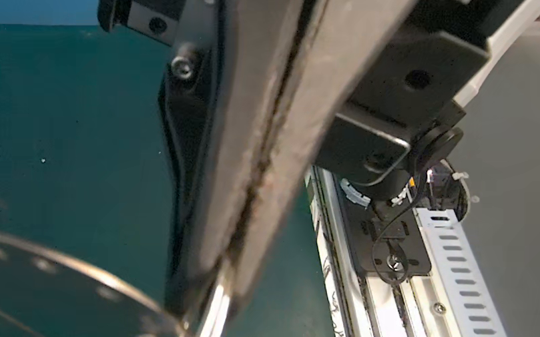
**Out of the point at (235, 301) and the point at (1, 95), which is closer in?
A) the point at (1, 95) B) the point at (235, 301)**
B) the point at (235, 301)

**Depth estimate for the point at (524, 313), please.
A) 47.9 centimetres B) 194.3 centimetres C) 391.5 centimetres D) 96.4 centimetres**
A) 47.9 centimetres

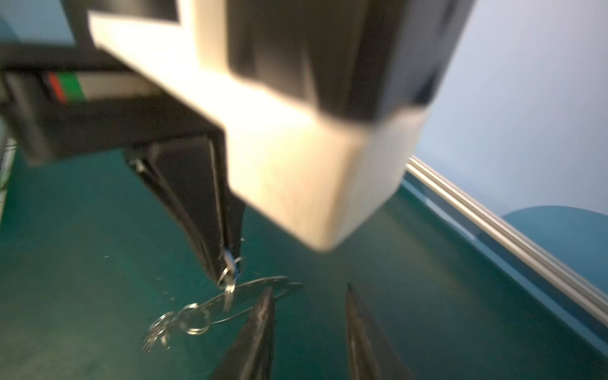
**Out of the point at (521, 249) and the point at (157, 365), which is closer in?
A) the point at (157, 365) B) the point at (521, 249)**
A) the point at (157, 365)

**Depth estimate for the point at (145, 135), please.
A) 6.6 centimetres B) 1.9 centimetres C) 3.5 centimetres**
A) 6.6 centimetres

